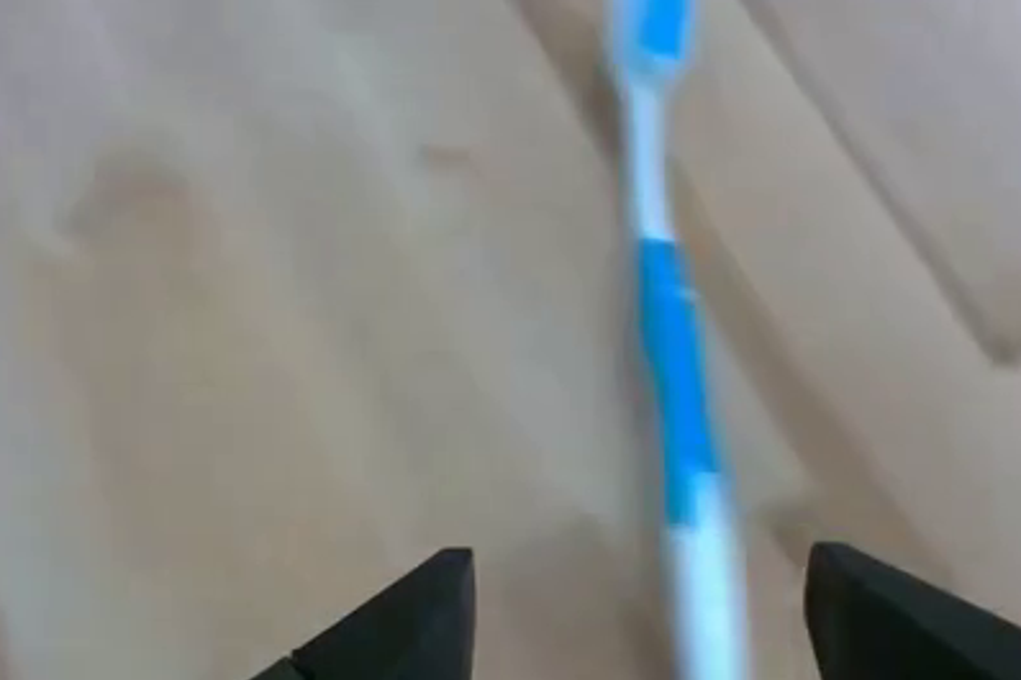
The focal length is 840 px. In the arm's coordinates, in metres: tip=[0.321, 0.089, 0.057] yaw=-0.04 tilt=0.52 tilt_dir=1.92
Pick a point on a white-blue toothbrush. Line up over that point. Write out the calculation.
White-blue toothbrush: at (699, 476)
Going straight down, the gripper lands at: (695, 571)
Gap right in the image ≈ 0.000 m
Gap up in the image ≈ 0.019 m
Image right, in the arm's axes = (cos(yaw), sin(yaw)) = (cos(-0.04), sin(-0.04)) = (0.999, -0.040)
Image up, in the arm's axes = (-sin(yaw), cos(yaw)) = (0.040, 0.999)
Move = gap right × image right + gap up × image up = 0.000 × (0.999, -0.040) + 0.019 × (0.040, 0.999) = (0.001, 0.019) m
Goal = tip + move = (0.321, 0.089) + (0.001, 0.019) = (0.322, 0.108) m
Length of the move = √(0.001² + 0.019²) = 0.019 m
Lined up before the move (within 0.02 m)? 0.019 < 0.02, so yes
